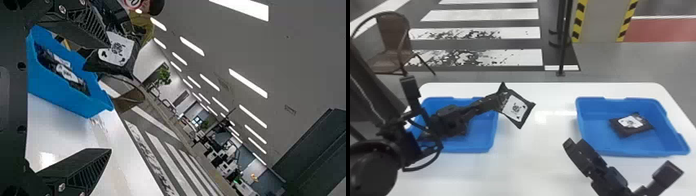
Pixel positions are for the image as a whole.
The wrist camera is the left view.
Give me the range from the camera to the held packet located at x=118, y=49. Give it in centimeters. Estimated at 34.0 cm.
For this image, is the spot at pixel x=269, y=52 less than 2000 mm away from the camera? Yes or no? No
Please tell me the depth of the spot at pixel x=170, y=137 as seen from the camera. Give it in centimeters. Around 575.2 cm.
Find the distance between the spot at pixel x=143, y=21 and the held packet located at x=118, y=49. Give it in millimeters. My estimate is 1566 mm.
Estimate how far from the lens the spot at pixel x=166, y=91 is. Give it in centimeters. Looks like 790.9 cm.
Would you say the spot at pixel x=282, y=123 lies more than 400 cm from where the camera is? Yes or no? Yes
